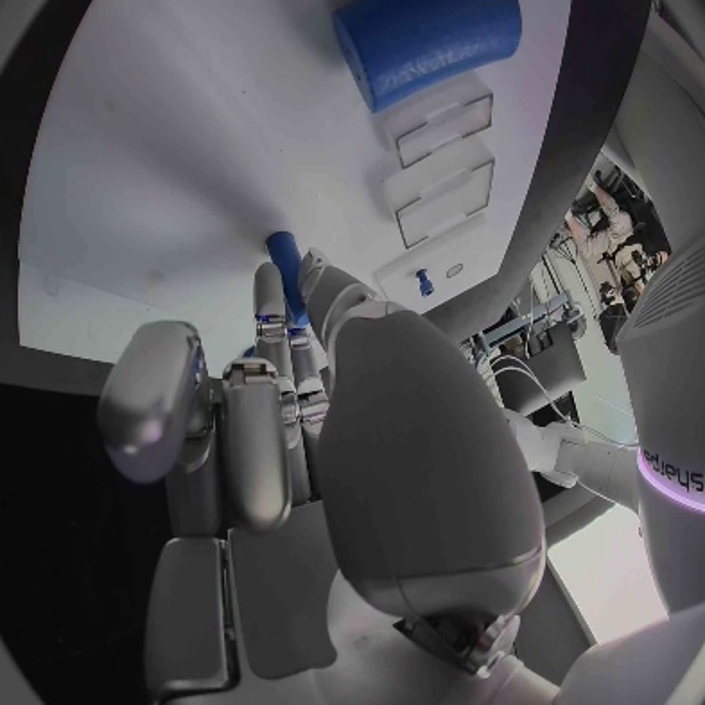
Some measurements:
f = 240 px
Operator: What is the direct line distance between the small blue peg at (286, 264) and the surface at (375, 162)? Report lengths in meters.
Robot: Around 0.066 meters.
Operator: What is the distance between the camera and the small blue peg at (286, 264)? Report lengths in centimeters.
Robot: Roughly 12.1 centimeters from the viewpoint.
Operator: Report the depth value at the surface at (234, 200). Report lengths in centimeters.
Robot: It's about 10.3 centimeters away.
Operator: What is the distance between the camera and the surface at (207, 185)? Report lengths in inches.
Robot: Roughly 3.5 inches.
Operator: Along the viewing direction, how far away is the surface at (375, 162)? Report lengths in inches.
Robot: Its depth is about 4.6 inches.
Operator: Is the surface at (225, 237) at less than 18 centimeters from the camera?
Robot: yes
